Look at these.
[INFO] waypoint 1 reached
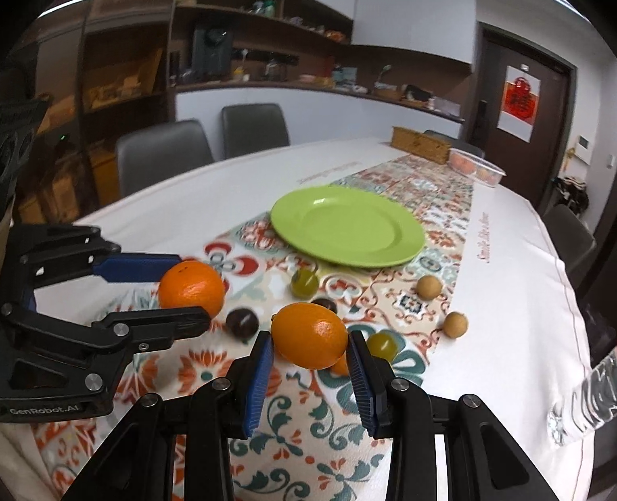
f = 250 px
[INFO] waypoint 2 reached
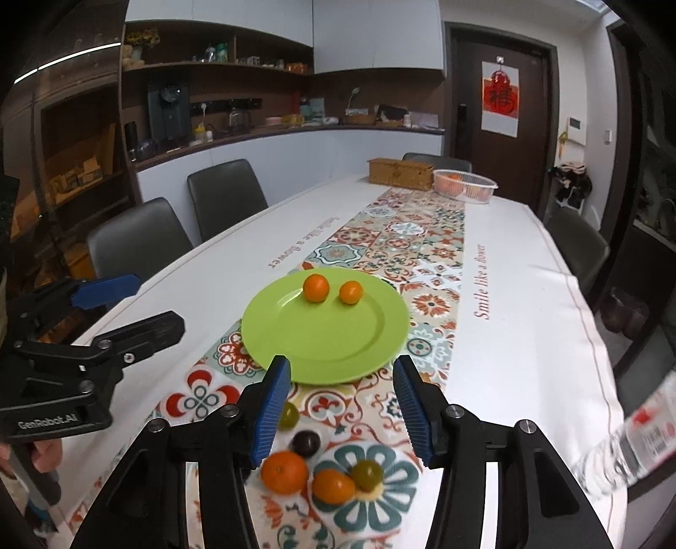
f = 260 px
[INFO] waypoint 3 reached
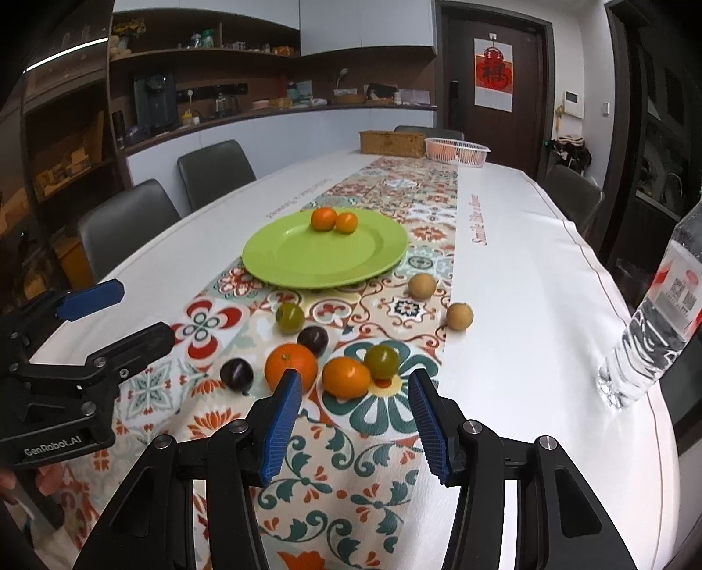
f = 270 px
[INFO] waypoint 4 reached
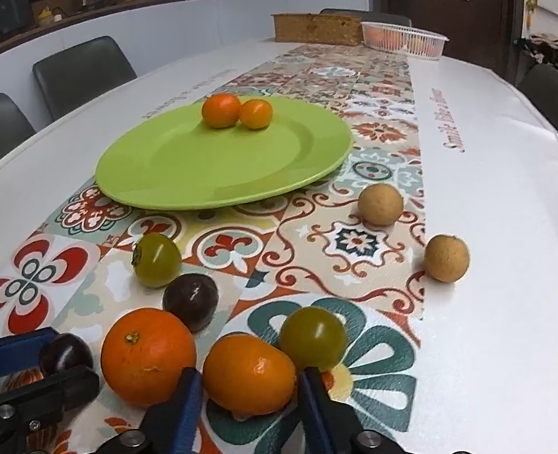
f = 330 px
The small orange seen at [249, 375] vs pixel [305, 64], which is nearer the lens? the small orange seen at [249, 375]
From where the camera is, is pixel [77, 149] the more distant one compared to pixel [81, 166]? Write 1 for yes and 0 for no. 1
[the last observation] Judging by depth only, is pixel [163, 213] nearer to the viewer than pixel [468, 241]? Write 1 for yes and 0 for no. 0
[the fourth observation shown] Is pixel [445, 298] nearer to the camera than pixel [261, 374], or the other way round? pixel [261, 374]
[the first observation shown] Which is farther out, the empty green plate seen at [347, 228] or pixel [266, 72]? pixel [266, 72]
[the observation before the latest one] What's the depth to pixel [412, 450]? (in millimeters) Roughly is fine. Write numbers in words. one hundred sixty millimetres
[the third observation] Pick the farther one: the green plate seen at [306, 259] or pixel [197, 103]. pixel [197, 103]
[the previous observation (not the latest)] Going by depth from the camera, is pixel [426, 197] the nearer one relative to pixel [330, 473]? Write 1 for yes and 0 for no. 0
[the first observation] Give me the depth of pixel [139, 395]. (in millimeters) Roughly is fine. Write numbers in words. one hundred thirty-six millimetres
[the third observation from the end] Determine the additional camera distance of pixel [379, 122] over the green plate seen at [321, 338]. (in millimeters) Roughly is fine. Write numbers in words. one thousand four hundred thirty-one millimetres
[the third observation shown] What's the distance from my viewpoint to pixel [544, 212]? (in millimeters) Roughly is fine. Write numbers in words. five hundred eleven millimetres
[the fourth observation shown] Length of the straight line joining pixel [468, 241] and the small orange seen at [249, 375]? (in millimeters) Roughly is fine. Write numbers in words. one hundred seventy millimetres
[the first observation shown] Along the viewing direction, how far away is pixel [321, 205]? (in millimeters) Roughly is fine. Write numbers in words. four hundred millimetres
